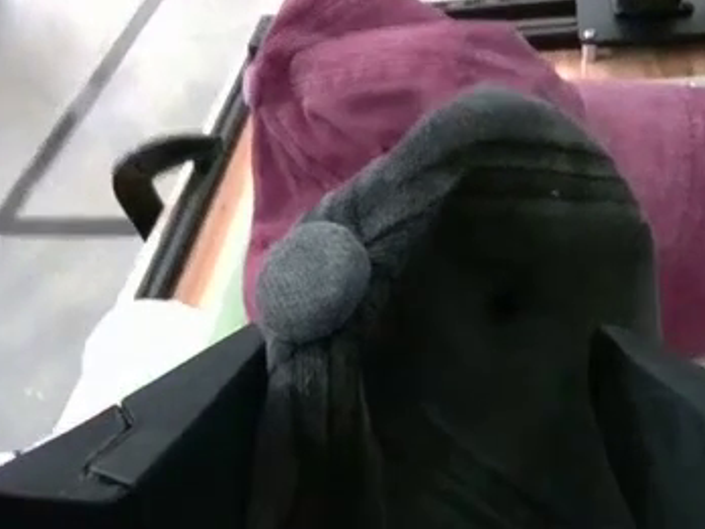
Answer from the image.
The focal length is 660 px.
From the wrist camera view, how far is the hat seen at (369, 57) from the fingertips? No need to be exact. 6 inches
